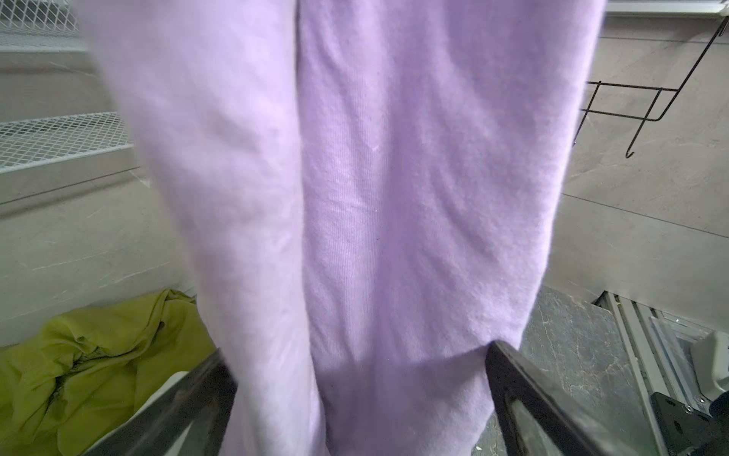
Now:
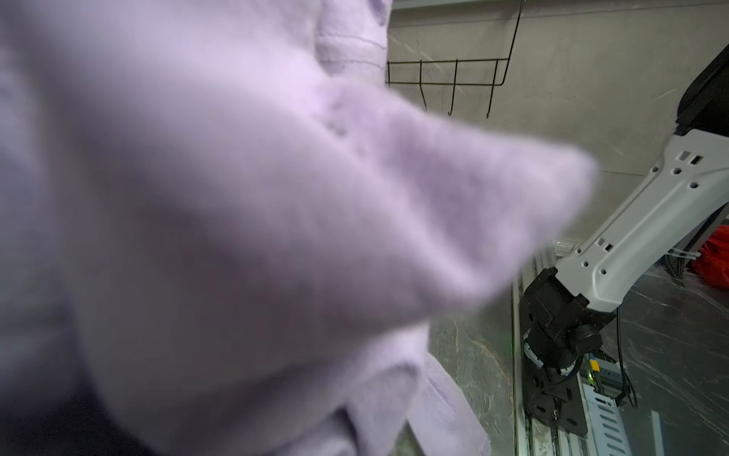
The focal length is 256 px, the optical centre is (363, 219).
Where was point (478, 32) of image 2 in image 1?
[636, 53]
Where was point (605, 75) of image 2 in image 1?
out of view
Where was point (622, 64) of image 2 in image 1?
out of view
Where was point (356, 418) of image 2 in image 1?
moved
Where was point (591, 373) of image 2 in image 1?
out of view
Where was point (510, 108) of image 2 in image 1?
[652, 149]
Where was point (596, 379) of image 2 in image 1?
out of view
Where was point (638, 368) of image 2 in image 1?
out of view
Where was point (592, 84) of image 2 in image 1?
out of view
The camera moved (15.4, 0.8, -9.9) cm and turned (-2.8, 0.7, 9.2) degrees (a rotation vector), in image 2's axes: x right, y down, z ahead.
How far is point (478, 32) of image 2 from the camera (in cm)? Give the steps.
Same point in image 1: (636, 53)
Lens distortion: small, but non-square pixels can throw off triangulation
Depth by eye ≈ 48.3 cm
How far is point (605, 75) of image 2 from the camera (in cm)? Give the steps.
Same point in image 1: out of view, so can't triangulate
Depth by eye ≈ 45.0 cm
